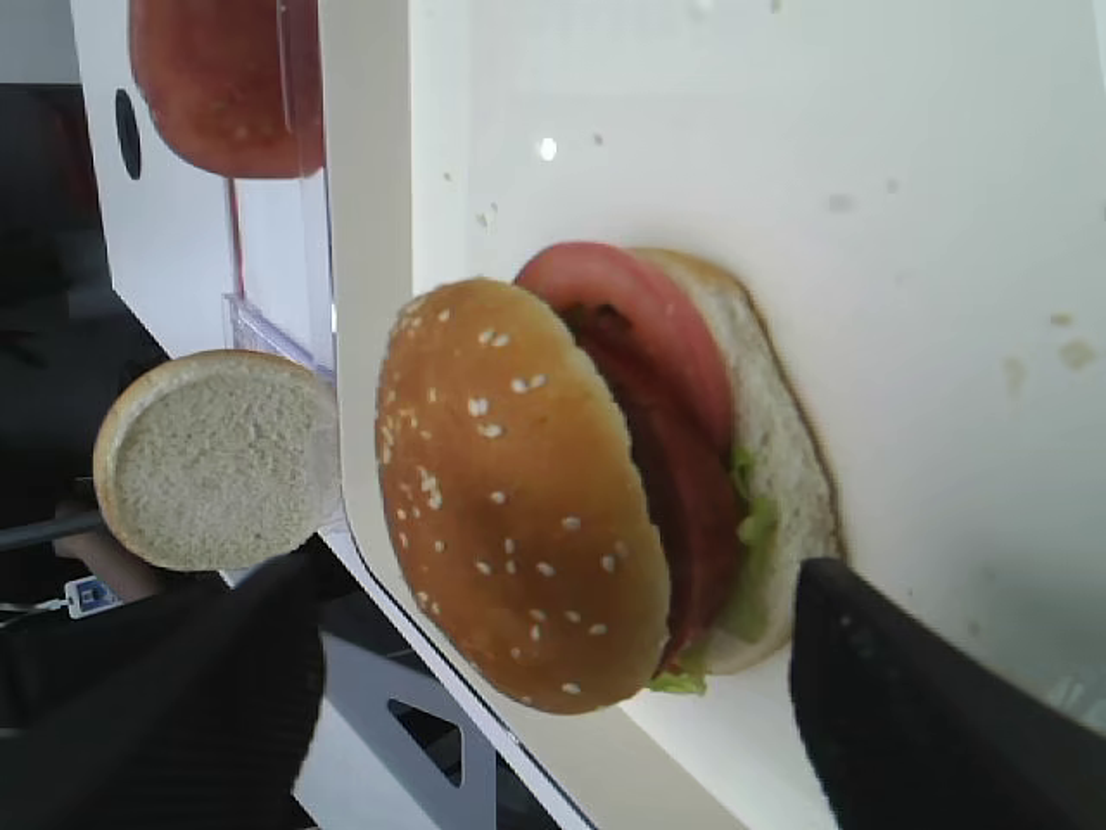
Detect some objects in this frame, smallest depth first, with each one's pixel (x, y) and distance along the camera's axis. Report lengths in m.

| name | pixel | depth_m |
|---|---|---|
| sesame seed burger bun | [519, 521] | 0.135 |
| green lettuce leaf | [743, 464] | 0.151 |
| white bottom bun | [788, 469] | 0.152 |
| red tomato slice | [638, 306] | 0.155 |
| green lettuce leaf | [745, 616] | 0.157 |
| green lettuce leaf | [667, 682] | 0.172 |
| white bottom bun | [209, 460] | 0.310 |

